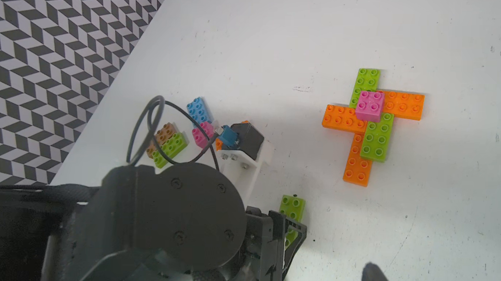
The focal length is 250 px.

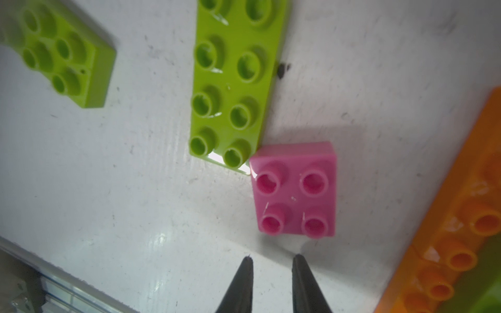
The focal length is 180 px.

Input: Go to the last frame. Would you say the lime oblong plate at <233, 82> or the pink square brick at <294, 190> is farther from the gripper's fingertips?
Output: the lime oblong plate
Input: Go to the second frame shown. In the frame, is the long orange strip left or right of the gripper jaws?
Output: right
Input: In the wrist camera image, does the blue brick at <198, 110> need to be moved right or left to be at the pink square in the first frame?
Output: right
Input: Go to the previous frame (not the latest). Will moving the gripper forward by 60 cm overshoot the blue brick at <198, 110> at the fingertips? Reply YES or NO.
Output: YES
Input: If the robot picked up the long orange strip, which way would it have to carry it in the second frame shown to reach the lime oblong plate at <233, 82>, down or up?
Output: up
